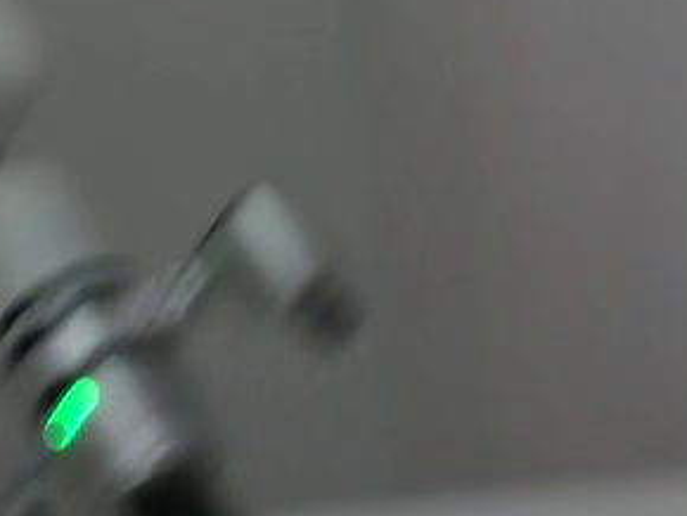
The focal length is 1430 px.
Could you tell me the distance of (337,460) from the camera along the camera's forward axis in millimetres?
1266

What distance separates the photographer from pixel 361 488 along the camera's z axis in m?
1.277

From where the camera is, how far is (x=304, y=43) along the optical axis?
3.959 feet

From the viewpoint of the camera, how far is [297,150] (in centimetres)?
122.5

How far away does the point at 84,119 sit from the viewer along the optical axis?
118.8cm

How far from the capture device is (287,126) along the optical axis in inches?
48.01

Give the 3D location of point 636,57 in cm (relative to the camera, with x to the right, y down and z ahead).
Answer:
(17.7, -12.2, 88.6)

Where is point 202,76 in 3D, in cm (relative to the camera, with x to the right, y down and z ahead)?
(-11.8, -15.3, 119.7)

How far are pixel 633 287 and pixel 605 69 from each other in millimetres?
141

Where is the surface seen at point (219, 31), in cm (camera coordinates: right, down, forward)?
(-10.4, -19.0, 119.2)

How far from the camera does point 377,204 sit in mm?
1256

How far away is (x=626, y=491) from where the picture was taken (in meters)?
0.923

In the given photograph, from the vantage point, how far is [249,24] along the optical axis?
1.195 meters
